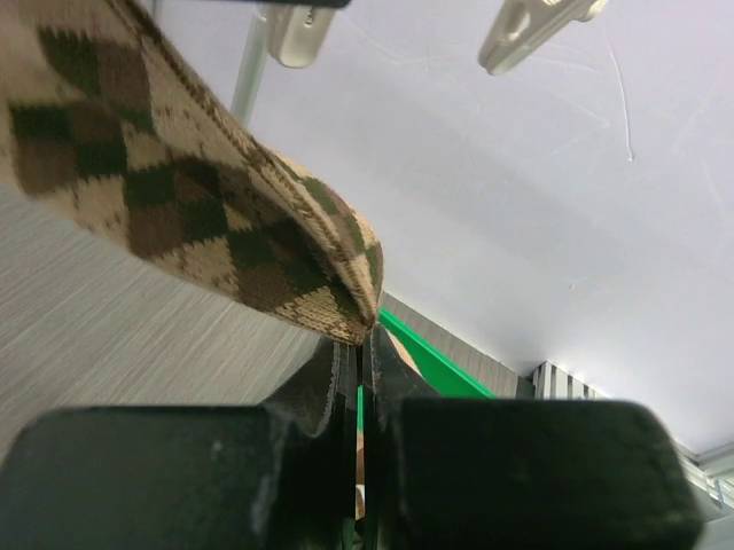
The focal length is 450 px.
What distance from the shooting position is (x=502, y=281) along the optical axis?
0.632m

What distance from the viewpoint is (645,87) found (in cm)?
44.2

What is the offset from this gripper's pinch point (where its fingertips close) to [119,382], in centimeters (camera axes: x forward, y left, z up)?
(26.1, 22.5, -7.8)

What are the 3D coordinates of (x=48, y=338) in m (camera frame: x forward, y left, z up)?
(0.407, 0.292, -0.056)

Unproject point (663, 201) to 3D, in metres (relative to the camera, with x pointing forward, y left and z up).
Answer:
(0.498, -0.330, 0.085)

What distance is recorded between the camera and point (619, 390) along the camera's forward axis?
67.8 centimetres

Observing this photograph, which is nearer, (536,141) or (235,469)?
(235,469)

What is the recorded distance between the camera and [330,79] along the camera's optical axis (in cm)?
54.8

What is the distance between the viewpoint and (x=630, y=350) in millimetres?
631

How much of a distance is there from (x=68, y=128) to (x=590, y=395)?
0.745 m

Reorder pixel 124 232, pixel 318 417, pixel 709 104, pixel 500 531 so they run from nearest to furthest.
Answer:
pixel 500 531 → pixel 318 417 → pixel 124 232 → pixel 709 104

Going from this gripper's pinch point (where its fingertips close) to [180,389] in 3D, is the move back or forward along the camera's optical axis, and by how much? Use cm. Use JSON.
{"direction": "forward", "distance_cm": 28.1}

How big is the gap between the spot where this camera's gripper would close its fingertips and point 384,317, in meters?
0.376

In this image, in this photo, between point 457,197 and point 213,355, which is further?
point 457,197

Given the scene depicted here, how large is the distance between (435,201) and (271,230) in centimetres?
50.7

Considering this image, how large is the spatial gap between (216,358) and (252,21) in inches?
13.23

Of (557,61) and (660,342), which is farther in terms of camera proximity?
(660,342)

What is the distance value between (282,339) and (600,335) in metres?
0.442

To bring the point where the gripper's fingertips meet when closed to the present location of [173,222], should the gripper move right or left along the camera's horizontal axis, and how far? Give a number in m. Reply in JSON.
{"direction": "left", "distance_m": 0.042}

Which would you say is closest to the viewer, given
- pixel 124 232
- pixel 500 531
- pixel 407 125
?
pixel 500 531

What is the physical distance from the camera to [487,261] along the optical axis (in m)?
0.622

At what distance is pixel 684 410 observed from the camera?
0.657 m

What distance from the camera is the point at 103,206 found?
10.2 centimetres

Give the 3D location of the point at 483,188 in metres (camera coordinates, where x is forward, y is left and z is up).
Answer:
(0.564, -0.144, 0.112)

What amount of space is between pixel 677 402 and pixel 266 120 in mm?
713

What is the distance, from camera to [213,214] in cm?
10.6
